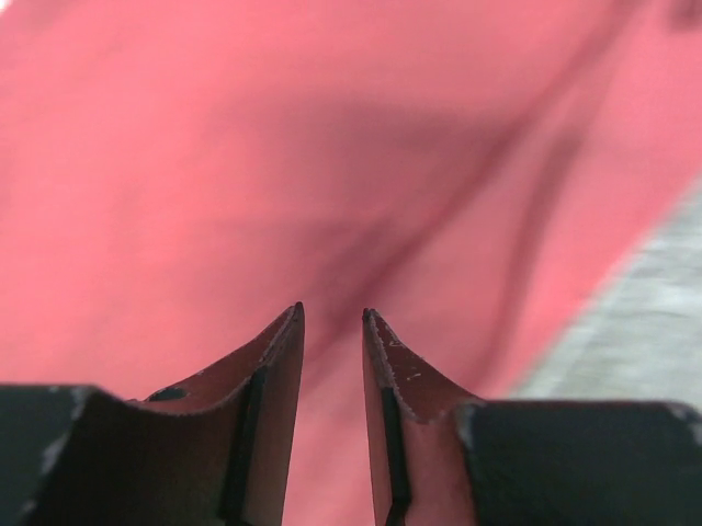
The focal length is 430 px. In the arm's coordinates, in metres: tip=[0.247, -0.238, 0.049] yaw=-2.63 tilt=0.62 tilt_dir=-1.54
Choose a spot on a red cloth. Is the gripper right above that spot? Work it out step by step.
Red cloth: at (446, 164)
Spot straight below the gripper: (309, 279)
Gap right in the image ≈ 0.060 m
Gap up in the image ≈ 0.047 m
Image right, in the arm's axes = (cos(yaw), sin(yaw)) = (cos(-2.63), sin(-2.63)) = (-0.872, -0.490)
Image up, in the arm's axes = (-sin(yaw), cos(yaw)) = (0.490, -0.872)
Move = gap right × image right + gap up × image up = 0.060 × (-0.872, -0.490) + 0.047 × (0.490, -0.872) = (-0.029, -0.070) m
Target = tip + move = (0.247, -0.238) + (-0.029, -0.070) = (0.218, -0.308) m
Length of the move = √((-0.029)² + (-0.070)²) = 0.076 m
Lined up (within 0.02 m)? 0.076 ≥ 0.02, so no
